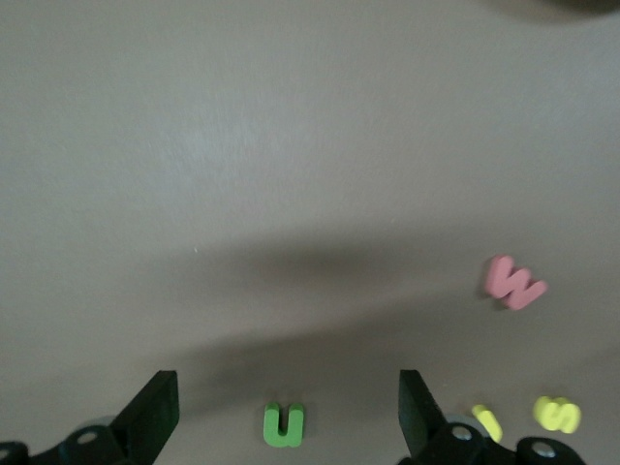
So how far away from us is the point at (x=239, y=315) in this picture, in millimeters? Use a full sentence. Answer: From where the picture was taken, the point at (x=239, y=315) is about 219 mm away.
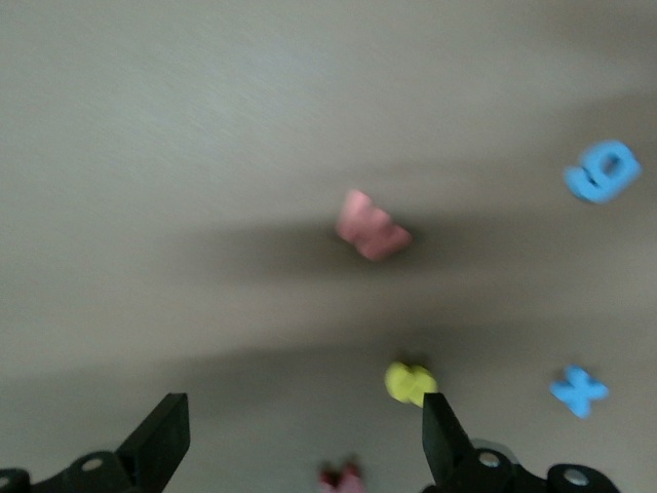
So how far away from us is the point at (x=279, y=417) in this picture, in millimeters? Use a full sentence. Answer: From where the picture was taken, the point at (x=279, y=417) is about 226 mm away.
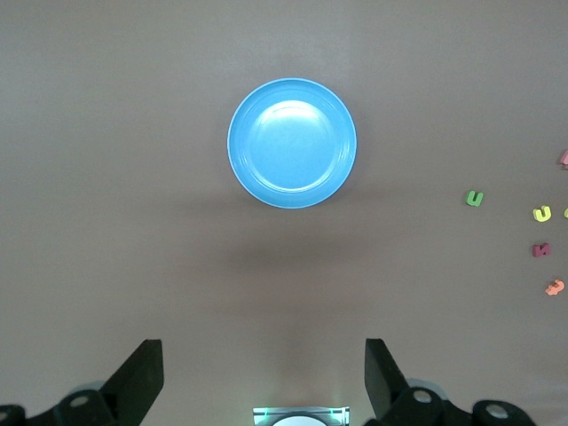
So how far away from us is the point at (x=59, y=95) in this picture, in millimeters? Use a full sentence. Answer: From where the picture was taken, the point at (x=59, y=95) is about 525 mm away.
